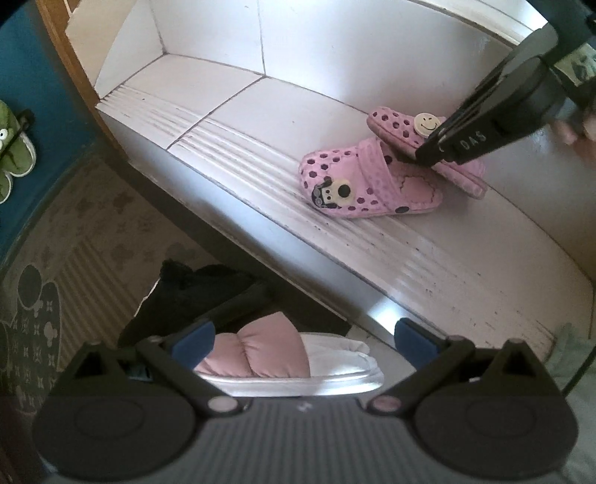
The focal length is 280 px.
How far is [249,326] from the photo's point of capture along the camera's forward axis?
300 mm

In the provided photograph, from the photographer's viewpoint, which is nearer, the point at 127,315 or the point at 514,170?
the point at 514,170

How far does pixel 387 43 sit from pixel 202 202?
1.072 ft

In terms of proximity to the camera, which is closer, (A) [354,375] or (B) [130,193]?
(A) [354,375]

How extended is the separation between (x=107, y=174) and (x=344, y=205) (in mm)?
593

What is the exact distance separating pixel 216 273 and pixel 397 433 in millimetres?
323

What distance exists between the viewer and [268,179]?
0.913ft

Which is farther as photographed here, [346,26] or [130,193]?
[130,193]

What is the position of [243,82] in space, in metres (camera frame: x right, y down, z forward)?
(-0.091, -0.263, 0.353)

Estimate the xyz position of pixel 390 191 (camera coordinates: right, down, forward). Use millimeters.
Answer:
(75, -54, 222)

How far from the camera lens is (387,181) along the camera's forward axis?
220 millimetres

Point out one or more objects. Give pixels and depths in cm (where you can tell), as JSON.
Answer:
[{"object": "white shelf", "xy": [260, 123], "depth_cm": 31.4}, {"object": "animal charm", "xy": [339, 191], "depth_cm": 22.9}, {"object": "white sole", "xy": [298, 387], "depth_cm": 26.1}, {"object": "patterned rug", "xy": [75, 231], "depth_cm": 45.9}, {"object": "black furry shoe", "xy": [194, 293], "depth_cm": 30.3}, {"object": "smiley badge", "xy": [426, 125]}]

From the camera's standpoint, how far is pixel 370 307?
0.290 m

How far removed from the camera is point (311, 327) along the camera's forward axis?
387 mm

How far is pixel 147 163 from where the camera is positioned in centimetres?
42.8

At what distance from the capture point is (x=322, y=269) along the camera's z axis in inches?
11.39

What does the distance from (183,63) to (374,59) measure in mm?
373

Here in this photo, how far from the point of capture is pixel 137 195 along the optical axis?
488mm
